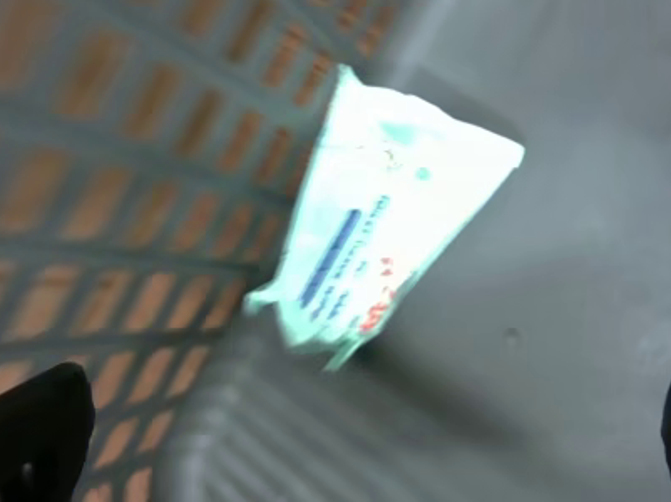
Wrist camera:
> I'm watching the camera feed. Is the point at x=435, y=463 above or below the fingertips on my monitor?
below
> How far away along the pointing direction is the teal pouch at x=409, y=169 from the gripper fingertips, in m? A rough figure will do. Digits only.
0.14
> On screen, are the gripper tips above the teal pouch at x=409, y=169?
no
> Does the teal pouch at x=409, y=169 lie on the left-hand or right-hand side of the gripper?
right
